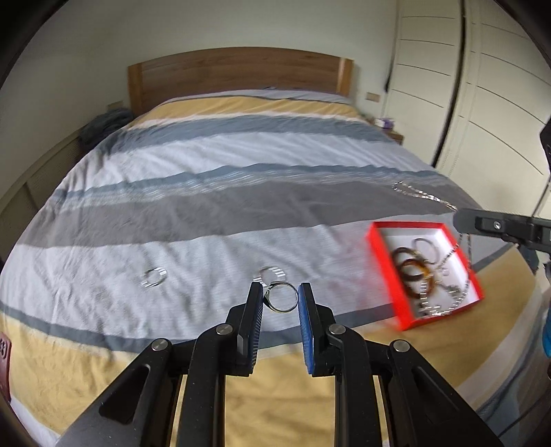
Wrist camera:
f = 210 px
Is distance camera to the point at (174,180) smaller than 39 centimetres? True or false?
False.
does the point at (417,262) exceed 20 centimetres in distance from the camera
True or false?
True.
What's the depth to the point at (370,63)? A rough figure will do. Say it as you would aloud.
One hundred thirty-seven centimetres.
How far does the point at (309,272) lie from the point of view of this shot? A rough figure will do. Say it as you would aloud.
Thirty-two centimetres.
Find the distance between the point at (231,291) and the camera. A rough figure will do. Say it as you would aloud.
Twenty-eight centimetres.
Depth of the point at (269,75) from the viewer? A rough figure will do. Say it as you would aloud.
One hundred thirty-one centimetres.
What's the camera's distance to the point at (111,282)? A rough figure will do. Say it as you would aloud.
Twenty-six centimetres.
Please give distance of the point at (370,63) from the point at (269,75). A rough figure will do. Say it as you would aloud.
Ninety-nine centimetres.
